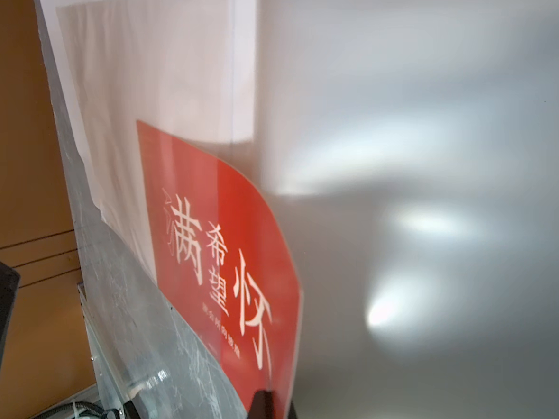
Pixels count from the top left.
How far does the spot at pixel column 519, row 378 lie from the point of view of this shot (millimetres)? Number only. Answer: 66
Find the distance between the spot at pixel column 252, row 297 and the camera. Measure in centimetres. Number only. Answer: 11.1
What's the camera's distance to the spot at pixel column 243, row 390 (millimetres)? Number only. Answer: 121
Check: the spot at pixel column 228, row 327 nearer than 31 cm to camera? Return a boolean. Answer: true
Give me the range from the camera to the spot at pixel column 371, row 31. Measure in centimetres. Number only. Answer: 6.9
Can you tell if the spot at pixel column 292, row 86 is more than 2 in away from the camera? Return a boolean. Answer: true
